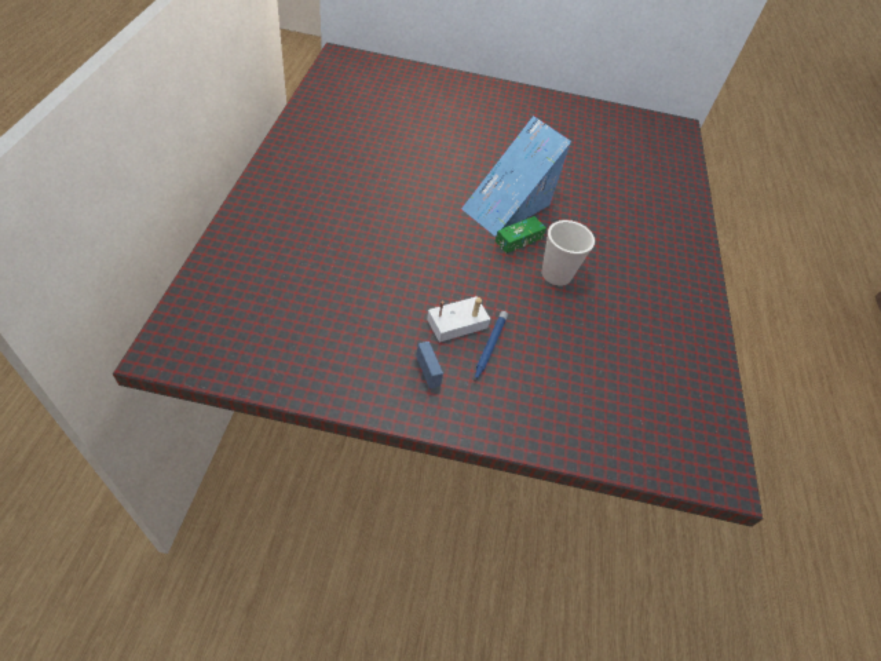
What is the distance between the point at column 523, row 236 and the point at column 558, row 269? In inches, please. 3.5 in
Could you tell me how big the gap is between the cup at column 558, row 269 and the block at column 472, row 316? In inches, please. 4.9 in
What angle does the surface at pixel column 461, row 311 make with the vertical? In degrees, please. 89°
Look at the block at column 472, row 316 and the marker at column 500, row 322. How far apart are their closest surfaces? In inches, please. 0.3 in
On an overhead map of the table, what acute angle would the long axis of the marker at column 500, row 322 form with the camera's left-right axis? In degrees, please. 68°
